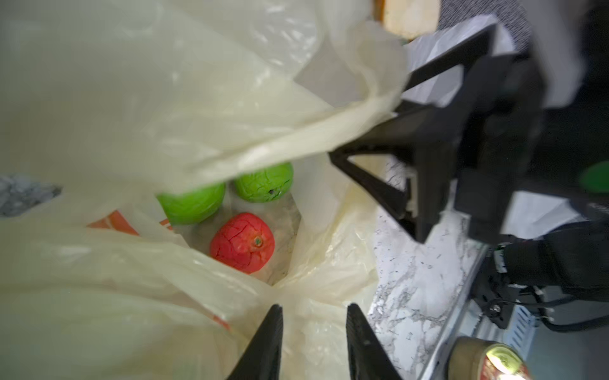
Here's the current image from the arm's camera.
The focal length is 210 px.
Q1. Need depth of pixel (527, 334) from the camera. (Unit: inches)
A1. 13.4

Q2. Next: pixel (285, 186) or pixel (501, 263), which is closer to the camera?
A2. pixel (285, 186)

Q3. Please tell me the depth of pixel (514, 247) as seen from the camera. (Unit: inches)
A3. 13.5

Q4. Between pixel (359, 352) and pixel (402, 366), which is nearer the lens?
A4. pixel (359, 352)

Q5. Quick one: depth of pixel (546, 260)? (Unit: inches)
A5. 11.6

